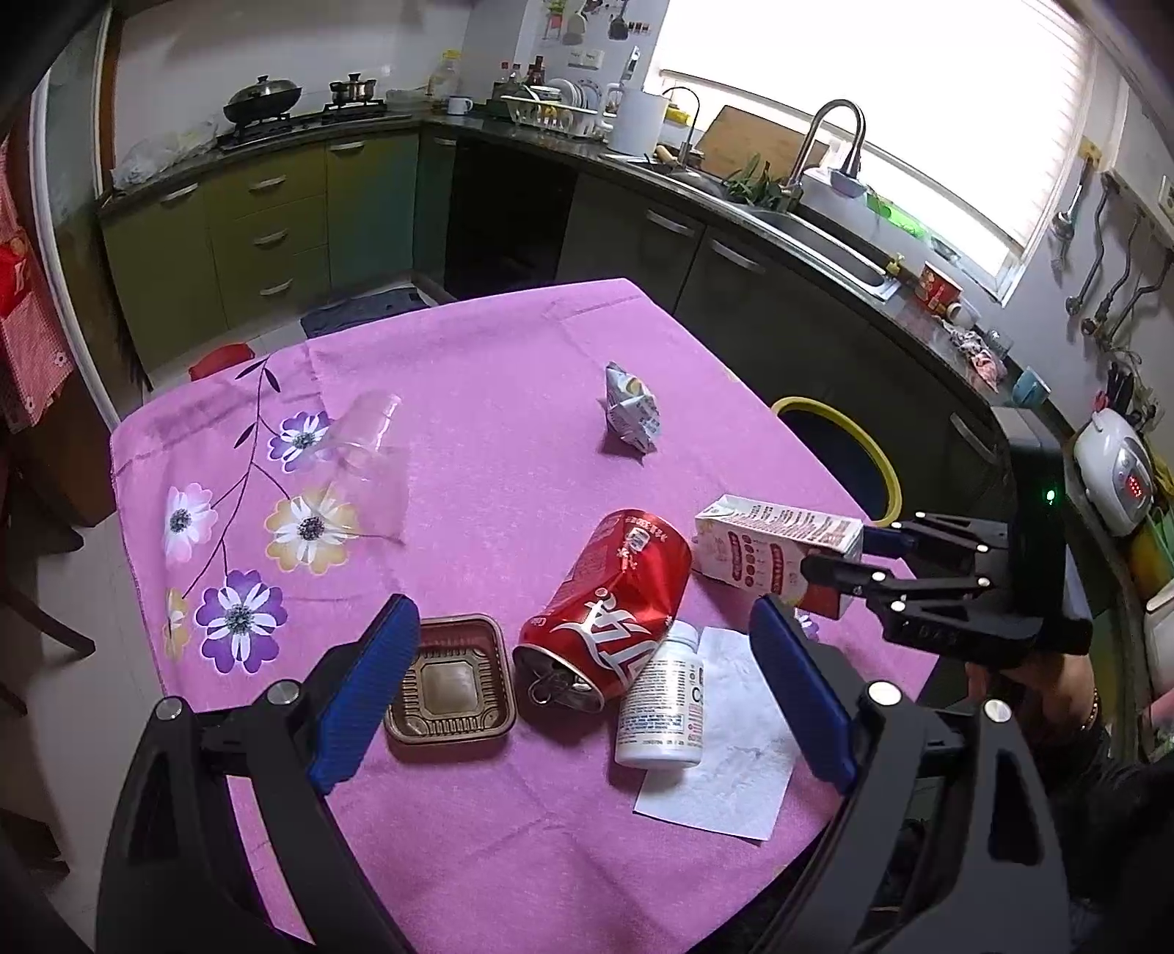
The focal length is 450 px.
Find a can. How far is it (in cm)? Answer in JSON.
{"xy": [607, 610], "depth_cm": 21.0}
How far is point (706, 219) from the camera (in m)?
0.83
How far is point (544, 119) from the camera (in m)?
1.21
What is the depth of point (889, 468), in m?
0.55
